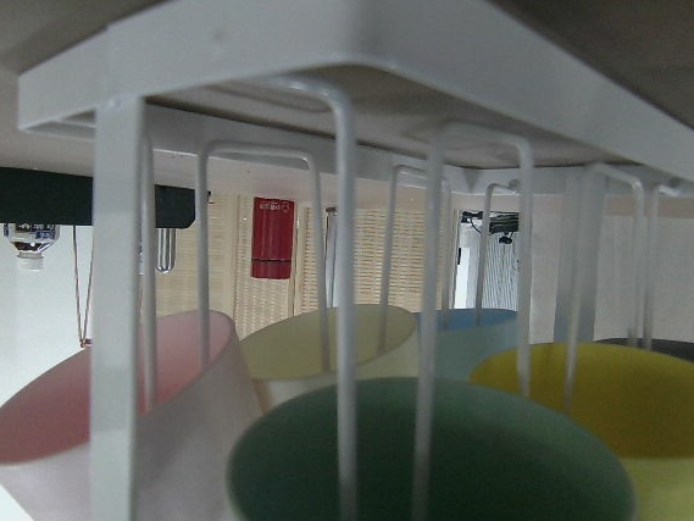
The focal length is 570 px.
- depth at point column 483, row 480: 15.1 cm
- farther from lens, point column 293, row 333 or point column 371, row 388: point column 293, row 333
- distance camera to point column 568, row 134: 10.4 cm
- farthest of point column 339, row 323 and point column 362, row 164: point column 362, row 164
